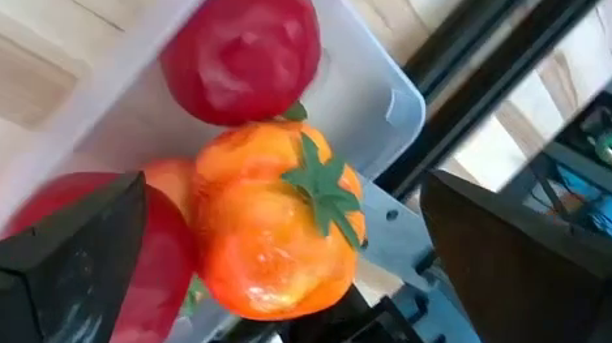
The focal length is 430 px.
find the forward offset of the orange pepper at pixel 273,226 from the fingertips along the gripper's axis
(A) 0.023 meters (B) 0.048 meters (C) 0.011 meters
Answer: A
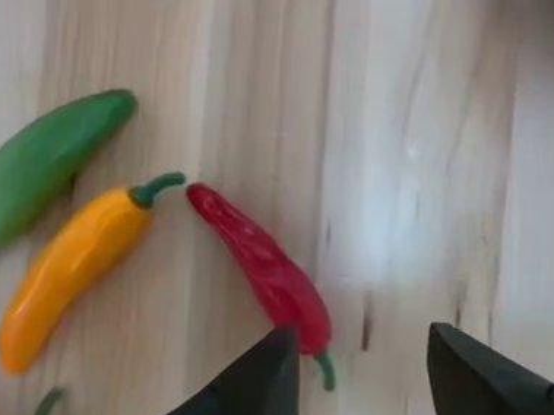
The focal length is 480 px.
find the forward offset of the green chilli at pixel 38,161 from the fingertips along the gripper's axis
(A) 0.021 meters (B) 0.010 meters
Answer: A
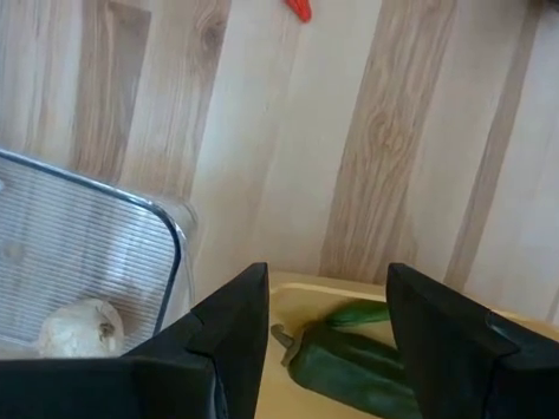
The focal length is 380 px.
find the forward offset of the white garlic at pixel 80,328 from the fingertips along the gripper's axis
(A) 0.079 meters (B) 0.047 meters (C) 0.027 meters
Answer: A
